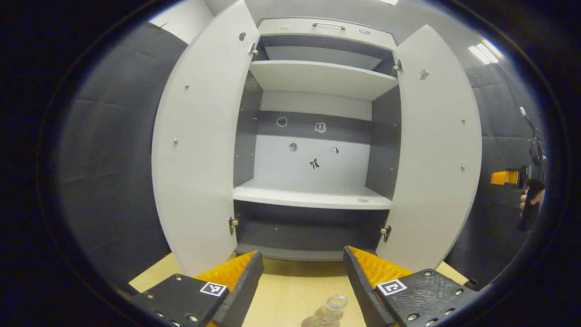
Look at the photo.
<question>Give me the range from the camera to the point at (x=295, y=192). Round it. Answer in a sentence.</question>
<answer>From the lens, the point at (x=295, y=192) is about 0.52 m away.</answer>
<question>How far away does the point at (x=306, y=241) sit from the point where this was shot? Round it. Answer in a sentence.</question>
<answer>The point at (x=306, y=241) has a depth from the camera of 0.52 m.</answer>
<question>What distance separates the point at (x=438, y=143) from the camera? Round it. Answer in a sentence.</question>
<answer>The distance between the camera and the point at (x=438, y=143) comes out to 0.24 m.</answer>
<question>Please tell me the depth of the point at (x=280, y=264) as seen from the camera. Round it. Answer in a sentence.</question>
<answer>From the viewpoint of this photo, the point at (x=280, y=264) is 0.51 m away.</answer>
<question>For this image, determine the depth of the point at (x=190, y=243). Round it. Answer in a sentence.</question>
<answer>Along the camera's viewing axis, the point at (x=190, y=243) is 0.23 m out.</answer>
